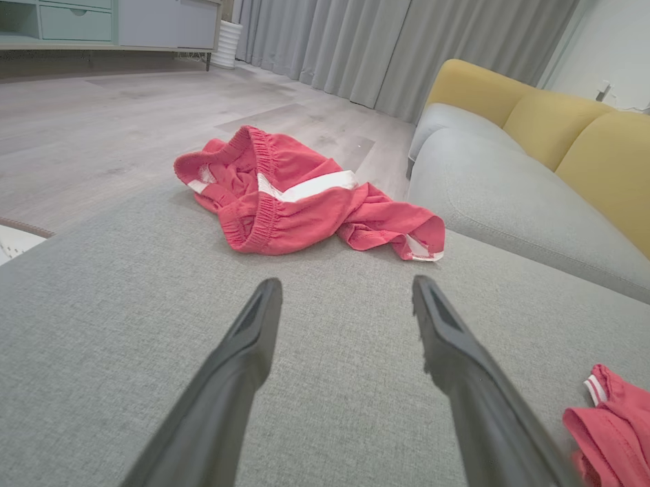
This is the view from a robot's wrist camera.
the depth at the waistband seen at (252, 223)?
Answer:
approximately 30.4 cm
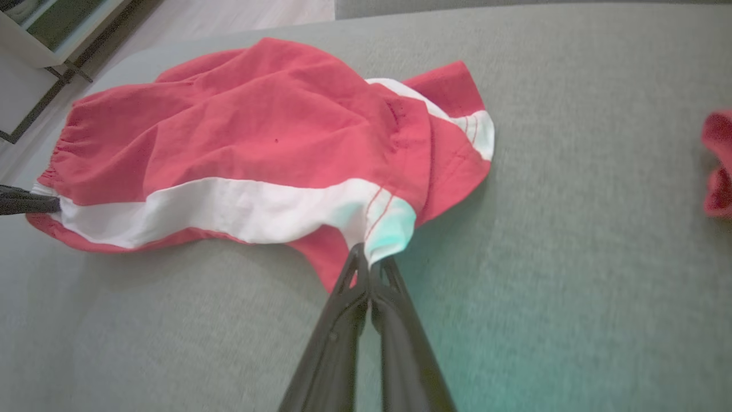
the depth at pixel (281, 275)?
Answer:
approximately 16.4 cm
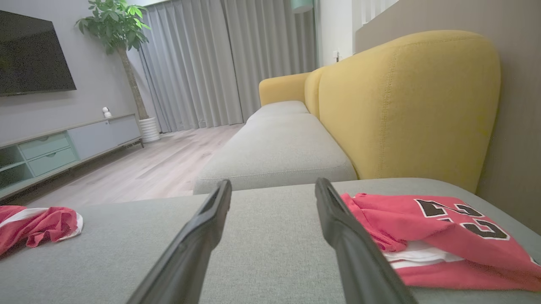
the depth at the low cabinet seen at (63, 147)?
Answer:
approximately 191.7 cm
